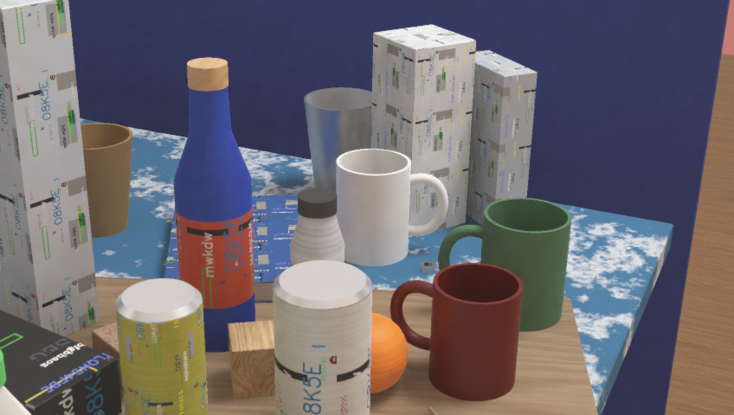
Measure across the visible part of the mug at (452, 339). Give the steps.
True span ~ 10.1 cm
Edge pixels: (448, 395), (459, 263)
Span in the image = sqrt((459 - 448)**2 + (395 - 263)**2) = 132 px
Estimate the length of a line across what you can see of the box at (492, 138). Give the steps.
True span ~ 6.2 cm
Edge pixels: (471, 137), (530, 140)
Span in the image = sqrt((530 - 471)**2 + (140 - 137)**2) = 59 px
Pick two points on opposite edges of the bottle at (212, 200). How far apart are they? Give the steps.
True span ~ 23.6 cm
Edge pixels: (208, 58), (218, 352)
Span in the image = sqrt((218 - 208)**2 + (352 - 58)**2) = 294 px
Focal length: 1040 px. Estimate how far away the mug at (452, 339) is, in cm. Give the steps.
Distance from the camera = focal length * true span / span in the image = 1040 * 10.1 / 132 = 79.6 cm
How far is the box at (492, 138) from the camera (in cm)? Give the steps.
Distance from the camera = focal length * true span / span in the image = 1040 * 6.2 / 59 = 109.3 cm
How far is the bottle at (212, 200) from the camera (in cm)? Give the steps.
Distance from the camera = focal length * true span / span in the image = 1040 * 23.6 / 294 = 83.5 cm
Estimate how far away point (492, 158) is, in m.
1.034
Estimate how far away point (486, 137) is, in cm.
103.8
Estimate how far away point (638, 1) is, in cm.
113.7
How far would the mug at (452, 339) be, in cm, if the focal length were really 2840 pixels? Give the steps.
Distance from the camera = focal length * true span / span in the image = 2840 * 10.1 / 132 = 217.3 cm
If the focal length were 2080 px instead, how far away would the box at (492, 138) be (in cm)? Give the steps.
Distance from the camera = focal length * true span / span in the image = 2080 * 6.2 / 59 = 218.6 cm
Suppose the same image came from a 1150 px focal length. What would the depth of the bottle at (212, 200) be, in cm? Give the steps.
Distance from the camera = focal length * true span / span in the image = 1150 * 23.6 / 294 = 92.3 cm
